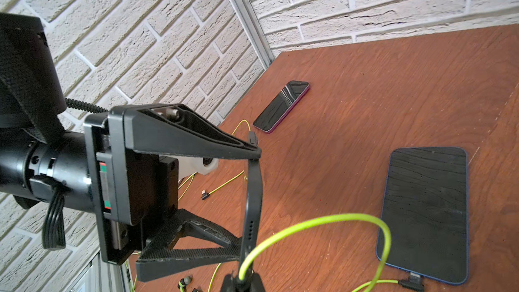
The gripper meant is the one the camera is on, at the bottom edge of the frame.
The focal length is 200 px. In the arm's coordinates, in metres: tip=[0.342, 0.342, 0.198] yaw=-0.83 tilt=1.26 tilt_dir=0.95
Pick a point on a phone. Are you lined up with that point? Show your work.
Phone: at (274, 113)
Going straight down, the gripper lands at: (244, 286)
Offset right in the image ≈ -0.030 m, after correcting for the viewing angle (in raw pixels, the point is right of the landing spot)
Offset up in the image ≈ 0.376 m
Image right, in the arm's axes = (cos(yaw), sin(yaw)) = (cos(-0.83), sin(-0.83)) = (0.675, -0.738)
Image up, in the arm's axes = (-sin(yaw), cos(yaw)) = (0.738, 0.675)
Move = offset right * image right + offset up * image up = -0.030 * (0.675, -0.738) + 0.376 * (0.738, 0.675) = (0.257, 0.276) m
Target = tip + move = (0.342, 0.342) + (0.257, 0.276) = (0.599, 0.618) m
Length of the move = sqrt(0.257^2 + 0.276^2) = 0.377 m
Lined up (within 0.02 m)? 0.377 >= 0.02, so no
